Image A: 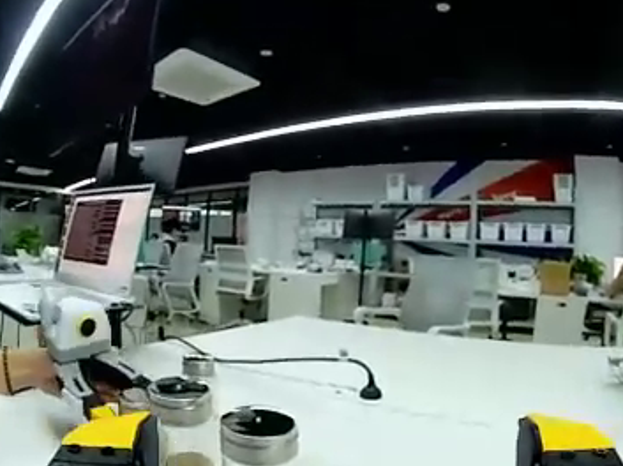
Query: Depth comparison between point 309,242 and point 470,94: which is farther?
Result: point 309,242
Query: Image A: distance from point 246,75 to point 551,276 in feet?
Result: 10.3 ft
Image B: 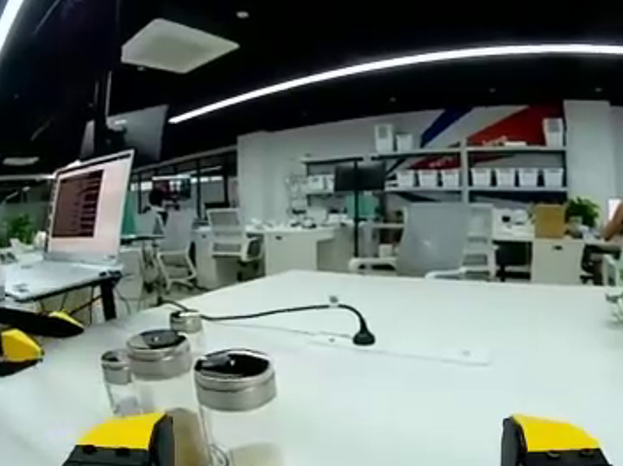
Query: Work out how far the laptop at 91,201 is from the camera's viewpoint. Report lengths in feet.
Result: 2.5 ft
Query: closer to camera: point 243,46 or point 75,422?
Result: point 75,422
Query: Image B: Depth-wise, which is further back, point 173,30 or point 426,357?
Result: point 173,30
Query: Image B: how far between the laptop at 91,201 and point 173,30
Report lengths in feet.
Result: 8.6 ft
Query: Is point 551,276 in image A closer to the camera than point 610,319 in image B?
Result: no
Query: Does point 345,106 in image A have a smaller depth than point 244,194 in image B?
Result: yes
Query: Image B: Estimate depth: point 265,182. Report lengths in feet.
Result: 19.0 ft
